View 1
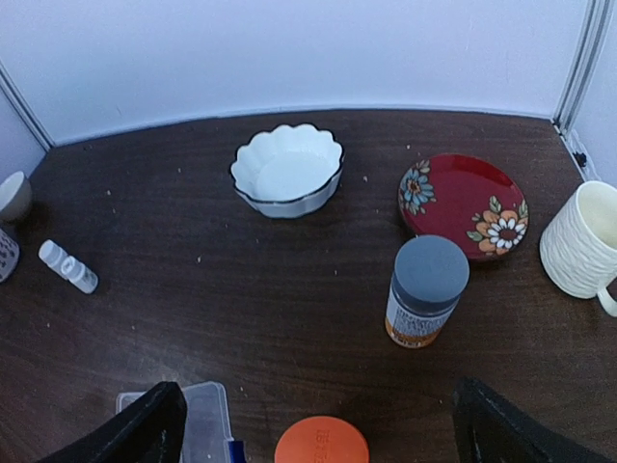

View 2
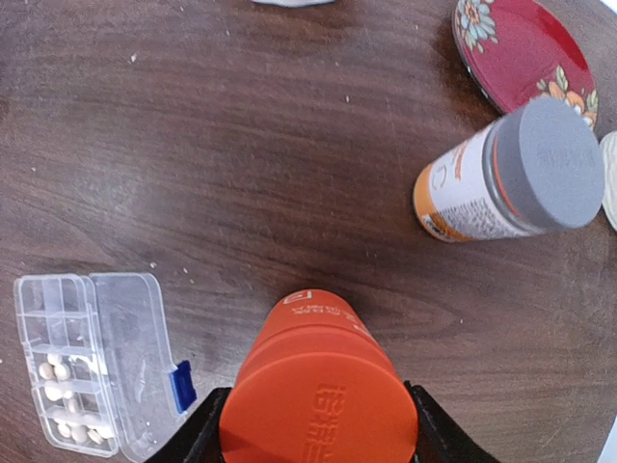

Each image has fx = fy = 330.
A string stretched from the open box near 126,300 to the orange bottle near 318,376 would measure 16 cm.
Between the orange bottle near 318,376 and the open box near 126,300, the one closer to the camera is the orange bottle.
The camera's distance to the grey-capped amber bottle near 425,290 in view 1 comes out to 20 cm.
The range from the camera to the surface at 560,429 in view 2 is 20 cm.
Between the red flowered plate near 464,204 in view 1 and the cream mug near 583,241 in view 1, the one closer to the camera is the cream mug.
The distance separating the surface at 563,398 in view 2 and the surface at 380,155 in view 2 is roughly 26 cm.
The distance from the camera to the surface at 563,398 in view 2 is 20 cm.
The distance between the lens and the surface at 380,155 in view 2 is 20 cm.
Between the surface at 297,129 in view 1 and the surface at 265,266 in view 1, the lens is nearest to the surface at 265,266 in view 1.
